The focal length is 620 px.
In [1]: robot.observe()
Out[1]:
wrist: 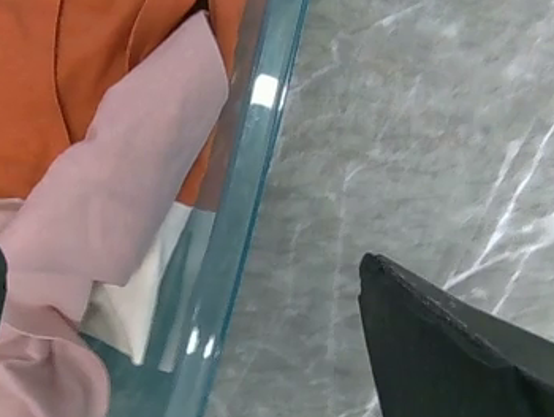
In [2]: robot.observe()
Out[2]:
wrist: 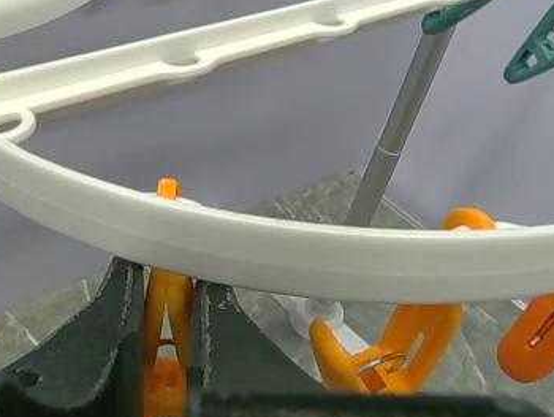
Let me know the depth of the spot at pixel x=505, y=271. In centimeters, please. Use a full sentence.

The estimated depth of the spot at pixel x=505, y=271 from the camera is 13.2 cm.

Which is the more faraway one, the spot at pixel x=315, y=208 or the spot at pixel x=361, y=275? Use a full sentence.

Of the spot at pixel x=315, y=208 and the spot at pixel x=361, y=275, the one farther from the camera is the spot at pixel x=315, y=208.

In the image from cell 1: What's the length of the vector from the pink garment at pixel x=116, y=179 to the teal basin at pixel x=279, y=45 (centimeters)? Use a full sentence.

Between the pink garment at pixel x=116, y=179 and the teal basin at pixel x=279, y=45, the distance is 7.2 cm.

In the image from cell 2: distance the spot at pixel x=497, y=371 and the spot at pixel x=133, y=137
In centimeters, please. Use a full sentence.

Measured in 3D, the distance from the spot at pixel x=497, y=371 to the spot at pixel x=133, y=137 is 50.3 cm.

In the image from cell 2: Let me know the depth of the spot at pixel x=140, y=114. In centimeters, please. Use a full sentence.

The camera is separated from the spot at pixel x=140, y=114 by 59.6 cm.

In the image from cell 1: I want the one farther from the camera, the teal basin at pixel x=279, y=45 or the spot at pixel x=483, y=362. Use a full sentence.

Of the teal basin at pixel x=279, y=45 and the spot at pixel x=483, y=362, the camera is farther from the teal basin at pixel x=279, y=45.

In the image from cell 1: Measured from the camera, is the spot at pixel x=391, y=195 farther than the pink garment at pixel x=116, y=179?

yes

